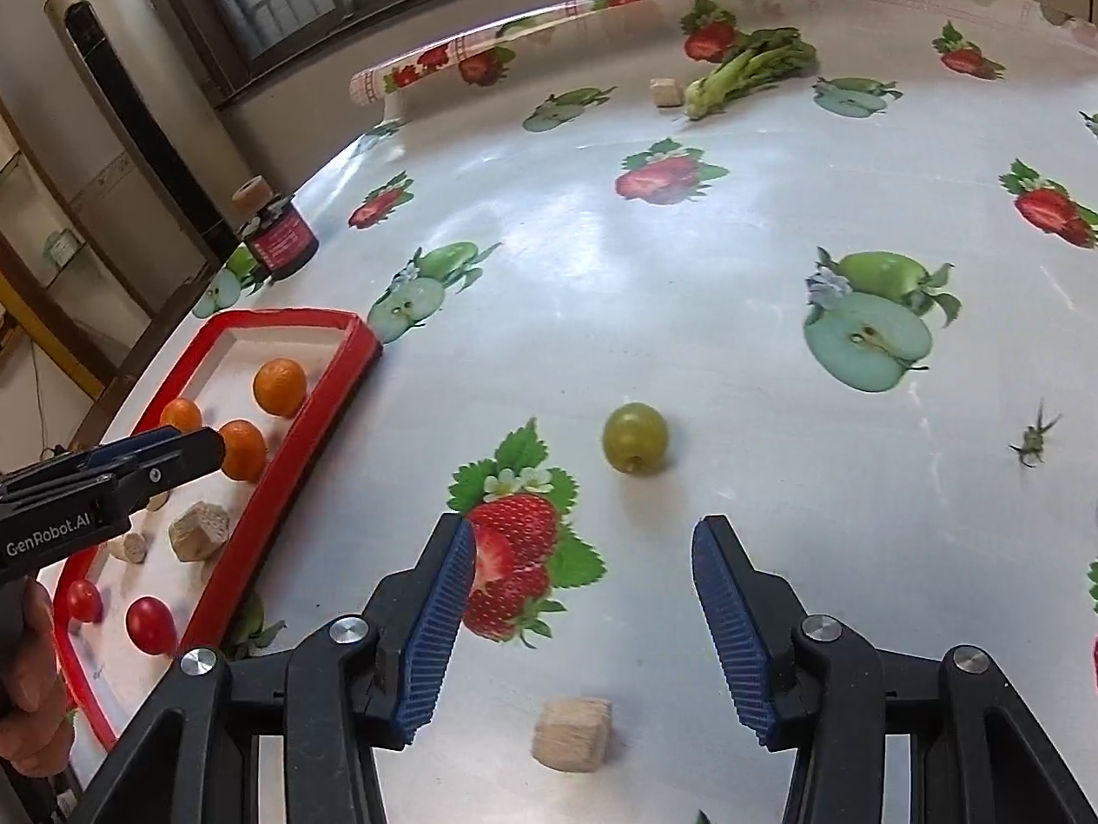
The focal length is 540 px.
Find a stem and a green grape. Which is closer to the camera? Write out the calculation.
Stem: pixel (1034, 439), depth ≈ 15.5 cm
Green grape: pixel (634, 439), depth ≈ 19.1 cm
Compare the depths: 15.5 < 19.1
Closer to the camera: stem
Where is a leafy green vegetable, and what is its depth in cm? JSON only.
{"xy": [750, 69], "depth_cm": 36.9}
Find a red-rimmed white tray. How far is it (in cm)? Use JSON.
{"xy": [315, 417], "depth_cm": 25.2}
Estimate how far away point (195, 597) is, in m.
0.225
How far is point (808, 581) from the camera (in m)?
0.159
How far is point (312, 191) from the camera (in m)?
0.506
